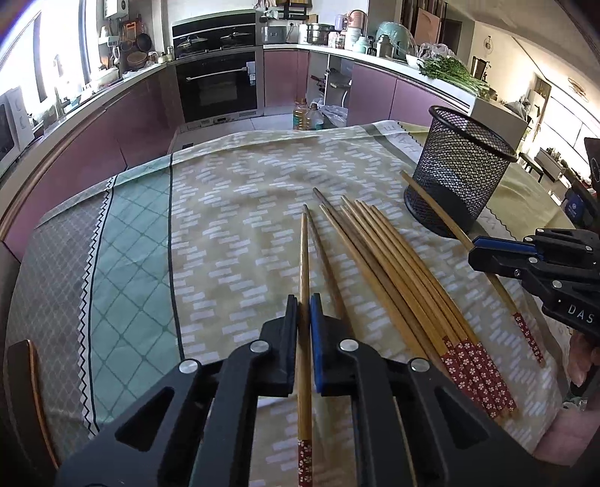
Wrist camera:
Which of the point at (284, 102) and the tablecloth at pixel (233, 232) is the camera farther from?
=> point at (284, 102)
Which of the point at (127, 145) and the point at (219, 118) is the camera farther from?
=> point at (219, 118)
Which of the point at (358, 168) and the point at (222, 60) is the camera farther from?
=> point at (222, 60)
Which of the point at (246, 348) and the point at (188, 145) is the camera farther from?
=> point at (188, 145)
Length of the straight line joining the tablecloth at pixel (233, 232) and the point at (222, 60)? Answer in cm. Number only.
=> 223.5
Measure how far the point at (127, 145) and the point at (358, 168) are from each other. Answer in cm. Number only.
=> 111.6
